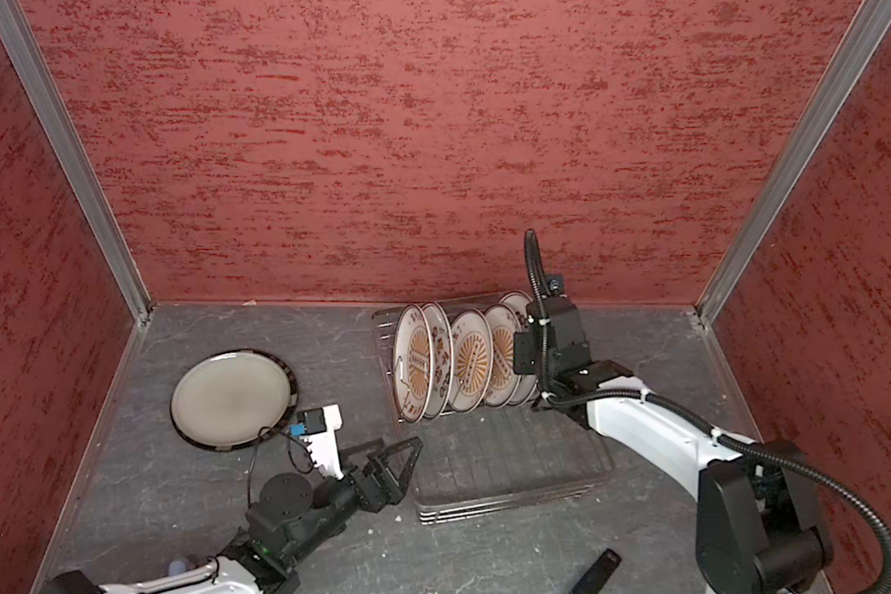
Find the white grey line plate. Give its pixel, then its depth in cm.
(228, 399), 106.3 cm
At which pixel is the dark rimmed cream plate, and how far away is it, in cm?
(228, 400), 106.2 cm
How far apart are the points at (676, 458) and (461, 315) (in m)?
0.54
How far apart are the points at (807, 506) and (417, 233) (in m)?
0.80
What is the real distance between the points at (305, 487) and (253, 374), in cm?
49.7
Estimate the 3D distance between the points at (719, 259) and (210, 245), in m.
1.02
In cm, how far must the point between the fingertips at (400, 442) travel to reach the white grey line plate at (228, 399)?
40.8
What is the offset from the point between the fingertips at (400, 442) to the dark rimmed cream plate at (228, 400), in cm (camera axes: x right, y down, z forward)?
-30.6, -4.0, 26.5
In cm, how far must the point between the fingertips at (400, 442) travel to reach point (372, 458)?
10.3
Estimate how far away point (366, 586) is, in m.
0.87
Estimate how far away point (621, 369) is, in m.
0.70
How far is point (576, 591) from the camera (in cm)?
83.3
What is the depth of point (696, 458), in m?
0.55
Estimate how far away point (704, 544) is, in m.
0.54
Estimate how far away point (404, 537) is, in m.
0.93
